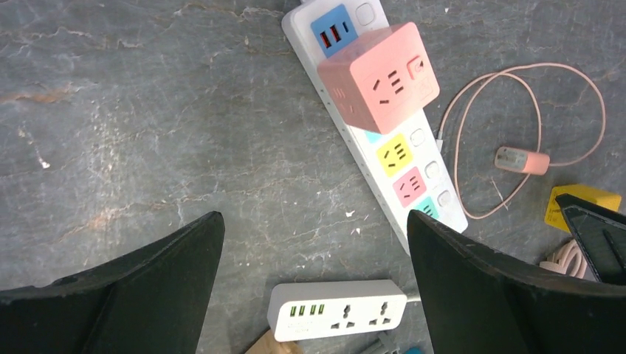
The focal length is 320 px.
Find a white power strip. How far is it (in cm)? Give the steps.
Location: (318, 310)
Opposite edges: (335, 282), (339, 335)
Size in pixels = sqrt((339 - 335)^2 + (335 - 282)^2) = 53 px
Physical size: about 5.6 cm
Distance = focal length * physical size / size in pixels = 320 * 5.6 / 53 = 33.8 cm
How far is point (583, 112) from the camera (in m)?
0.45
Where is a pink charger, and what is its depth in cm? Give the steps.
Location: (376, 75)
Opposite edges: (336, 105), (427, 55)
Size in pixels = sqrt((427 - 336)^2 + (105 - 55)^2) = 104 px
Physical size: about 7.7 cm
Distance = focal length * physical size / size in pixels = 320 * 7.7 / 104 = 23.7 cm
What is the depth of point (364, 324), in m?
0.36
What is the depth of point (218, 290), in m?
0.32
